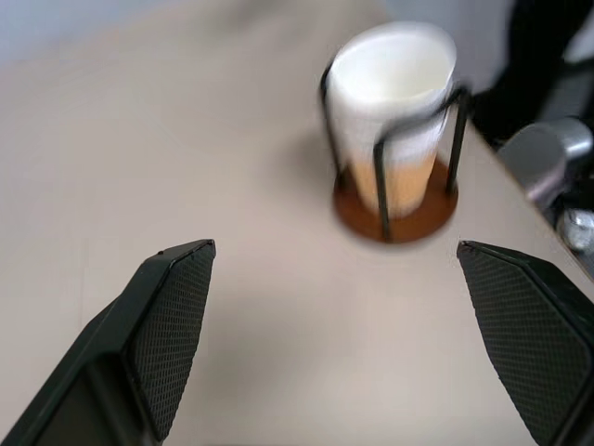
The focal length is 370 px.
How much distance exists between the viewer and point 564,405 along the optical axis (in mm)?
62

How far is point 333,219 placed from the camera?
0.323 m

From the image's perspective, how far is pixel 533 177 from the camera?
0.440 metres

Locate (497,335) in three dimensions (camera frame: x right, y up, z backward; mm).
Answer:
(47, -26, -84)

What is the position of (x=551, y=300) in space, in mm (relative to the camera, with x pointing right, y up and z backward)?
(47, -14, -66)

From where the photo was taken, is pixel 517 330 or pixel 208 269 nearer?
pixel 517 330

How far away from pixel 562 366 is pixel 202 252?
79 millimetres

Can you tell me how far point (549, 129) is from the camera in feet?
1.398

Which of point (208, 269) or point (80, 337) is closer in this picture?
point (80, 337)

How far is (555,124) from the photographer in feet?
1.398

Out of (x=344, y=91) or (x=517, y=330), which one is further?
(x=344, y=91)

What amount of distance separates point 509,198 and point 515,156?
211 millimetres

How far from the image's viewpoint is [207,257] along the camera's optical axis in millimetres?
98

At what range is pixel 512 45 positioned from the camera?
886 mm

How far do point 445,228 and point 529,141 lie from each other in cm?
24.9

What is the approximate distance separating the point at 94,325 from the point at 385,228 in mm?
241

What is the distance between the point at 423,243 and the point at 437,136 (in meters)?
0.099

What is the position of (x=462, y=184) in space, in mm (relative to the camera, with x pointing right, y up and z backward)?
(142, 35, -311)

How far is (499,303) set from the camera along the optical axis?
0.083 meters

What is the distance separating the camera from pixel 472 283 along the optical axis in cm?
9.7

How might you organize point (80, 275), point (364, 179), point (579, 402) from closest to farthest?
point (579, 402)
point (364, 179)
point (80, 275)

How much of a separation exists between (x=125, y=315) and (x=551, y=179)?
0.493m

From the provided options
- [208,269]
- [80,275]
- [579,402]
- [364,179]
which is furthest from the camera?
[80,275]
